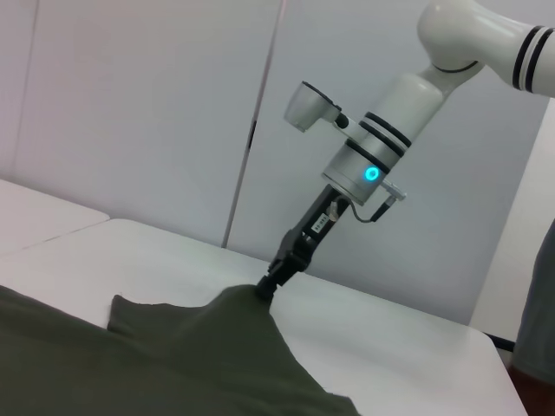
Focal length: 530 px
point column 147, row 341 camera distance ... 47 centimetres
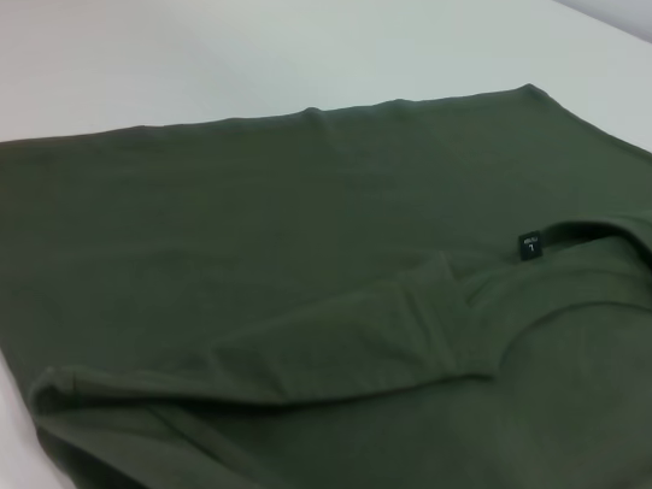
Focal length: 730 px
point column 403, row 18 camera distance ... 82 centimetres
